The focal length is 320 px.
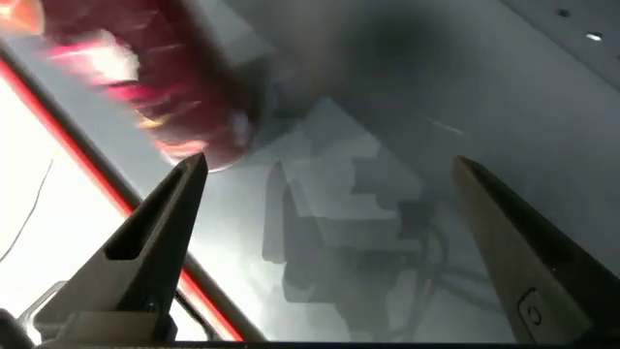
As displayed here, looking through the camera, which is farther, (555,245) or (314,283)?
(314,283)

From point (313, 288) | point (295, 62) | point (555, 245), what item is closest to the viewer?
point (555, 245)

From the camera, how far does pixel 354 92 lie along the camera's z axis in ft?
0.824

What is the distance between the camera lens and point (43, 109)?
23.8 cm

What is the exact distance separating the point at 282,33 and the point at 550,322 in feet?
0.840

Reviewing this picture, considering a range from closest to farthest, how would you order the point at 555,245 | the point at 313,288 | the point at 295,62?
the point at 555,245 < the point at 313,288 < the point at 295,62

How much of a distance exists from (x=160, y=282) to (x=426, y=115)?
22.4 centimetres

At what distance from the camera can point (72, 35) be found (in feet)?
0.316

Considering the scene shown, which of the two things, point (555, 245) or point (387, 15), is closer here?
point (555, 245)

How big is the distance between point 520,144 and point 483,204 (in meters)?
0.183

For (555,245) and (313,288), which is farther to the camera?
(313,288)

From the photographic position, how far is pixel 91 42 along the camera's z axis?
0.101 meters

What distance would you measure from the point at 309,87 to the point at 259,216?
108mm

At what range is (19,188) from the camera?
228 millimetres

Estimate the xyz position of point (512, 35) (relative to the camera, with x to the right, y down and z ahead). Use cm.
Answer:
(17.1, -11.6, 26.0)

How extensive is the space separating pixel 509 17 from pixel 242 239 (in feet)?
0.903

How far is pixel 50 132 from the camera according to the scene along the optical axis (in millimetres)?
236

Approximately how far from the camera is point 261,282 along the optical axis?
0.210 m

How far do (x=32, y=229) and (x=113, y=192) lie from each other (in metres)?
0.063

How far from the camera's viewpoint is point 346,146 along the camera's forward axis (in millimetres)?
239

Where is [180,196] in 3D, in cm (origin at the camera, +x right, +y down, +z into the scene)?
(-3.9, 0.7, 9.8)

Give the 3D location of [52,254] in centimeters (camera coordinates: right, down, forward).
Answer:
(-17.5, 5.5, 21.7)

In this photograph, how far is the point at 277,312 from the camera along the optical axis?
0.205m
